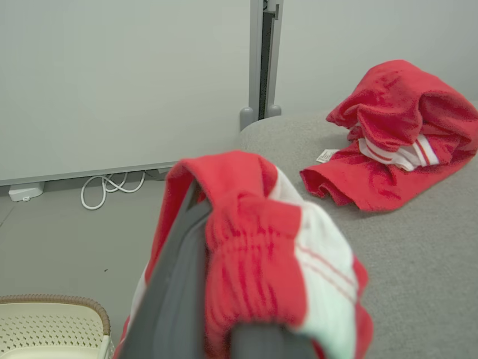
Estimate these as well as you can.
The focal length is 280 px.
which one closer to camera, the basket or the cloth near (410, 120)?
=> cloth
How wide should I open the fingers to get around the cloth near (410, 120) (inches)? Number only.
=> 6
